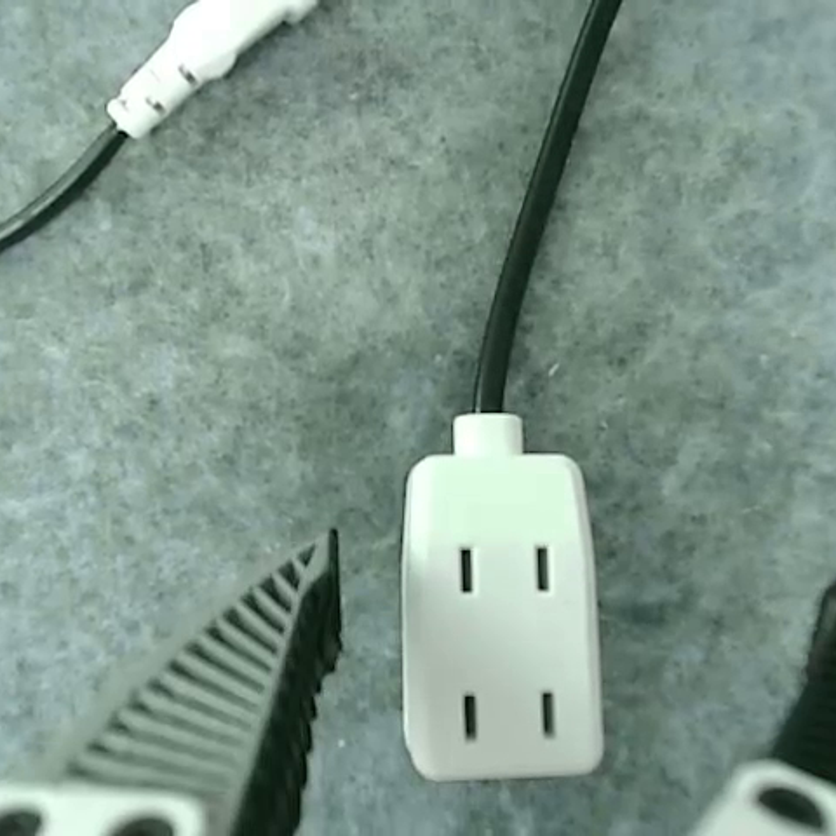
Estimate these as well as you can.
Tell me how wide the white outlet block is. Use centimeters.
It's about 2.7 centimetres across.
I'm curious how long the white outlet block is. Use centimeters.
Around 5.0 centimetres, longest side.
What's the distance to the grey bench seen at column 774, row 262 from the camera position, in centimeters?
The camera is 12.9 centimetres from the grey bench.
